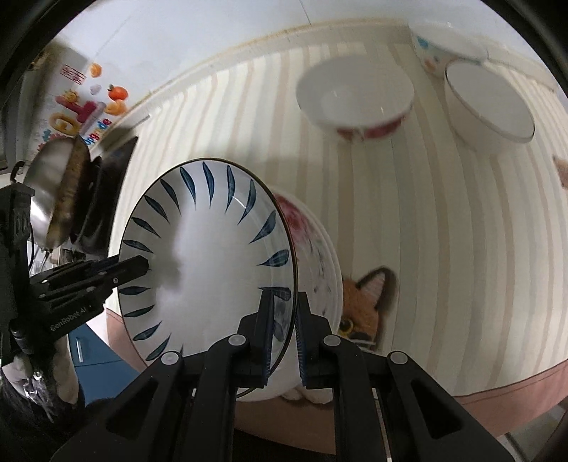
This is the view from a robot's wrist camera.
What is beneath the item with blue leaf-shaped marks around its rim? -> A white plate with a red design is beneath it.
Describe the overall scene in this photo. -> A black gripper reaches over a table with a striped covering, where some dishes are set out. A metal pan and a dark tray sit off to the left, near a surface with colorful fruit pictures.
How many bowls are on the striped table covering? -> There are three bowls.
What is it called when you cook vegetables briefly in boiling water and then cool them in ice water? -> Blanching
how far is it the spot at (353, 247) to the cloth at (444, 249)
Answer in a sentence. -> From the spot at (353, 247) to the cloth at (444, 249) it is 90 millimeters.
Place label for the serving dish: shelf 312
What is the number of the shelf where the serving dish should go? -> The serving dish should go on shelf 312.
